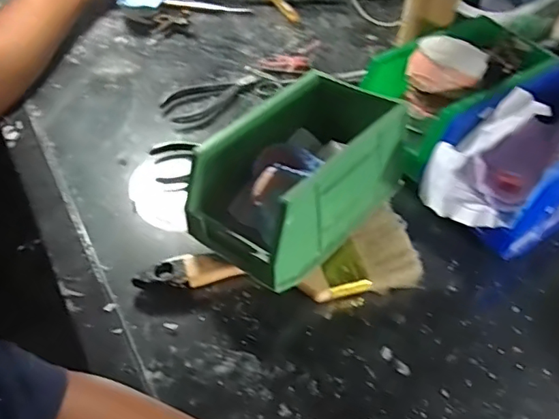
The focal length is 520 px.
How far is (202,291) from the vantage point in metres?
0.41

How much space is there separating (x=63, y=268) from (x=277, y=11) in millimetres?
451

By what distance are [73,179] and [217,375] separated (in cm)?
24.5

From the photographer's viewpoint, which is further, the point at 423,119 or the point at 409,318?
the point at 423,119

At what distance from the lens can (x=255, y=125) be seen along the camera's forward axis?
1.354 ft

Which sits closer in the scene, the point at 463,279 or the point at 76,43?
the point at 463,279

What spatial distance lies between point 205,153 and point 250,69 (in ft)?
0.82

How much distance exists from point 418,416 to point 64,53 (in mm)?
556

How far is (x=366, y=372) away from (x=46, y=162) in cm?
35.9

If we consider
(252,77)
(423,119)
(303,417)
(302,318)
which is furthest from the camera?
(252,77)

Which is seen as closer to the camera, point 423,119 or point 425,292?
point 425,292

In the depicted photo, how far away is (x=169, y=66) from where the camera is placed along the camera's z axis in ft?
2.00

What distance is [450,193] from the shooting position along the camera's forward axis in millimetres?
422

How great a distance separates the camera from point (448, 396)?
36.2 cm

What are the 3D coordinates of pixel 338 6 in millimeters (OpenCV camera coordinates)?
(81, -280, 717)

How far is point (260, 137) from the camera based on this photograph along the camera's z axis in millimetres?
424

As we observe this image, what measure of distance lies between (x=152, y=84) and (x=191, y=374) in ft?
1.14

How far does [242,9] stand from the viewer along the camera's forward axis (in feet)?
2.29

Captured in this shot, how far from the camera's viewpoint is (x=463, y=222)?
1.326ft

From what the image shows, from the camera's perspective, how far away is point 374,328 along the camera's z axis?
39.5cm

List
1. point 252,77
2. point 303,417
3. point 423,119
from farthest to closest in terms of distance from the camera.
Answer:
point 252,77, point 423,119, point 303,417

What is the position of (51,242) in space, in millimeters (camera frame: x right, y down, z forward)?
(-196, 29, 444)

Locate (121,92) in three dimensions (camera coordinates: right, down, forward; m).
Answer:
(-0.178, -0.132, 0.580)
